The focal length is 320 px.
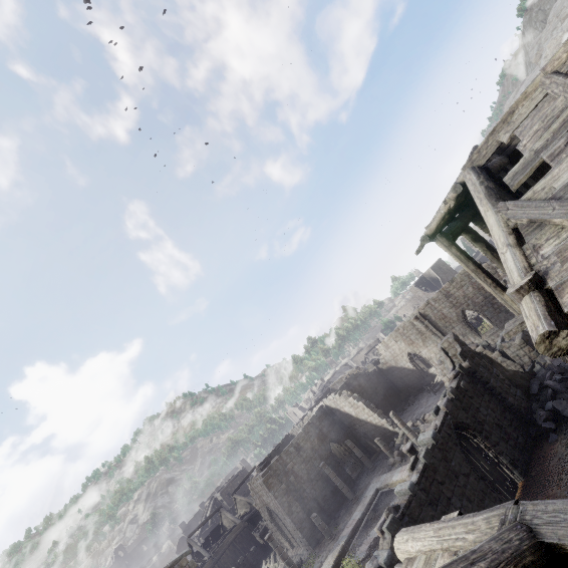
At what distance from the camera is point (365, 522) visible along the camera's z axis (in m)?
22.3

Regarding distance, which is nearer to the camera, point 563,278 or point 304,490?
point 563,278

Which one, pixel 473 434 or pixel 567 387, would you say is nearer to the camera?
pixel 473 434

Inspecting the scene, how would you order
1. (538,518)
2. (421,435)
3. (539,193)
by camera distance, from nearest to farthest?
1. (538,518)
2. (539,193)
3. (421,435)

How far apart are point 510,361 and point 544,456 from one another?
8.14 meters

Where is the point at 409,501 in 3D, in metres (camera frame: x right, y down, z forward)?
(4.23, 7.31, 10.39)

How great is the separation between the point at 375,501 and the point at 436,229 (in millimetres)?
22349

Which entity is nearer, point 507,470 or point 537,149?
point 537,149

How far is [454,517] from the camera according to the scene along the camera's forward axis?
3.79m

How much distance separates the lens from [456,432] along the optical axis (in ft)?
44.0

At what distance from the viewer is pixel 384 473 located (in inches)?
1014

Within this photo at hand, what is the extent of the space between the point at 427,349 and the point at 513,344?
15.6 metres

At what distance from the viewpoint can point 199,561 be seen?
35.7m

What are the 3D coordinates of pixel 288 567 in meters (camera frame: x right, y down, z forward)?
(0.32, 19.72, 21.53)

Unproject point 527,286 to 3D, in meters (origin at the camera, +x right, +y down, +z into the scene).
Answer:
(4.02, 0.05, 5.20)

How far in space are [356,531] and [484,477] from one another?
13.5 m

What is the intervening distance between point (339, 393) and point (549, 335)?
95.3 feet

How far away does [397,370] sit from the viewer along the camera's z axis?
37896mm

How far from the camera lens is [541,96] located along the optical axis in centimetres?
752

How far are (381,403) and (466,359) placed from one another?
923 inches

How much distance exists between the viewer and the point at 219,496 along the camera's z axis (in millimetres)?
53741

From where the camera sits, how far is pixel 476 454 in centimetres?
1310

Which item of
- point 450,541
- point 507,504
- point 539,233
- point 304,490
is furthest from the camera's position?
point 304,490
